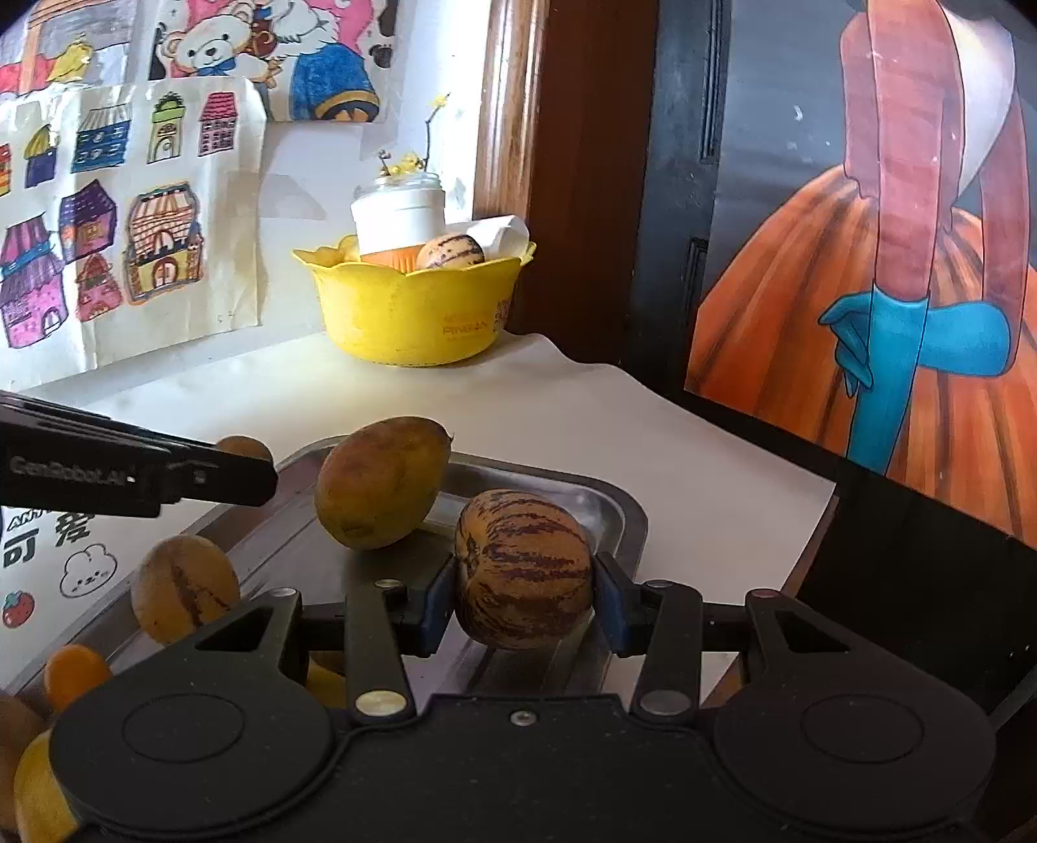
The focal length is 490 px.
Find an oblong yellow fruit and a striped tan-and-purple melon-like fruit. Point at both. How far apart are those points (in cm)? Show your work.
Oblong yellow fruit: at (380, 481), depth ≈ 19.0 cm
Striped tan-and-purple melon-like fruit: at (524, 554), depth ≈ 12.0 cm
Offset in the image plane ≈ 6.0 cm
Depth offset = 19.0 − 12.0 = 7.0 cm
Straight-line distance = √(offset in the image plane² + depth offset²) = √(6.0² + 7.0²) = 9.2 cm
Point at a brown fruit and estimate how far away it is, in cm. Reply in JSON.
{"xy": [185, 583], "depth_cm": 13.9}
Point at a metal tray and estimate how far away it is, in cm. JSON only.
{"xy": [279, 545], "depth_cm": 20.9}
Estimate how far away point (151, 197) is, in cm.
28.4
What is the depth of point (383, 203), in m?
0.345
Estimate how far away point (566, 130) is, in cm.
42.8
